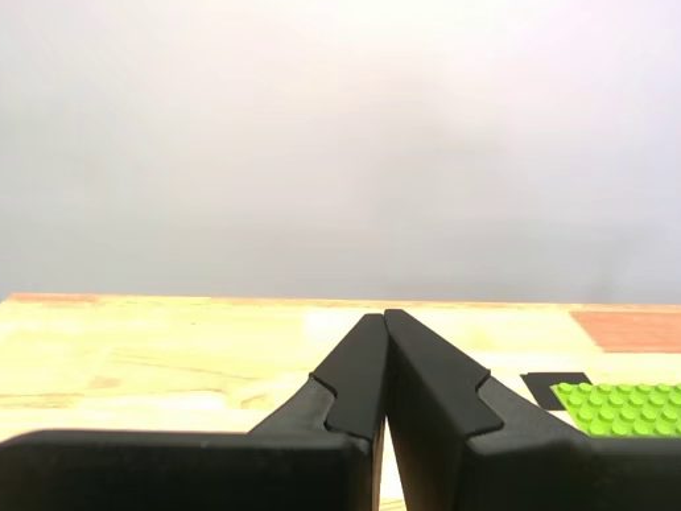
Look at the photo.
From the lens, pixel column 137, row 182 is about 964 millimetres away.
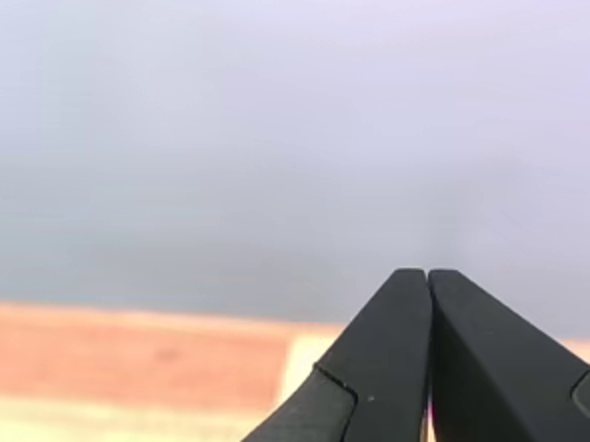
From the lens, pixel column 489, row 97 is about 944 millimetres away.
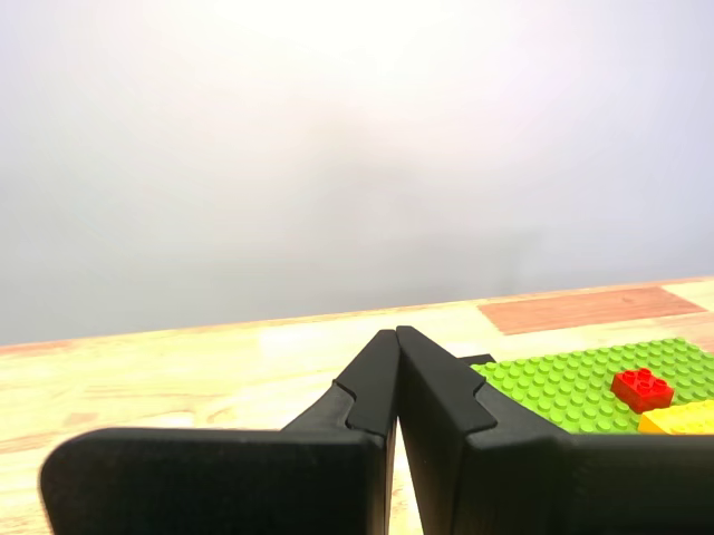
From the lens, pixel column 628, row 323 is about 511 millimetres away.
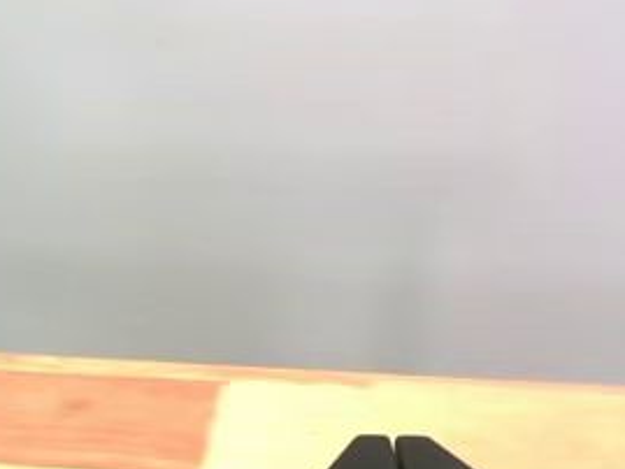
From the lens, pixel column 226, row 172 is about 1004 millimetres away.
